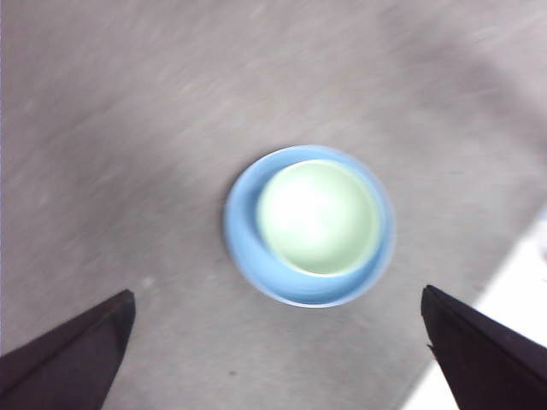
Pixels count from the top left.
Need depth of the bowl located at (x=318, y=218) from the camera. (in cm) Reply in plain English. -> 48.9 cm, roughly.
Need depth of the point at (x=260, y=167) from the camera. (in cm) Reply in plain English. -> 48.6 cm, roughly.
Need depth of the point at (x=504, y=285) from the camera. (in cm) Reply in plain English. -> 49.9 cm, roughly.
